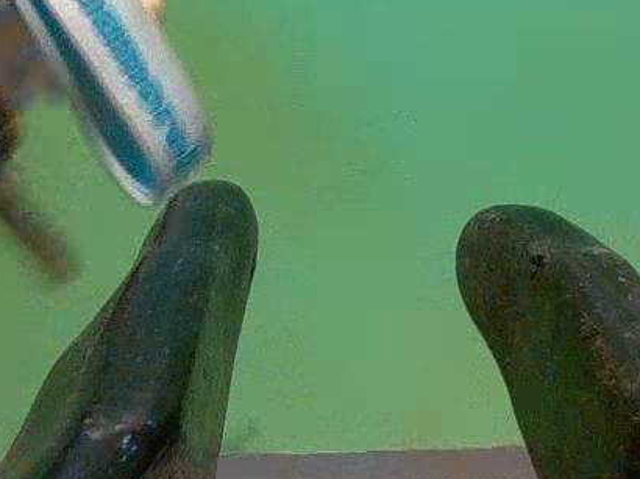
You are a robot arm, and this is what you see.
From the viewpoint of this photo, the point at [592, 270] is 74 millimeters away.
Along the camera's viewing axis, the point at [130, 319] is 66 millimeters out.
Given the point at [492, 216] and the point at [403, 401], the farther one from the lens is the point at [403, 401].
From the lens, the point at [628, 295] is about 70 millimeters away.
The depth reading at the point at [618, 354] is 65 millimeters.
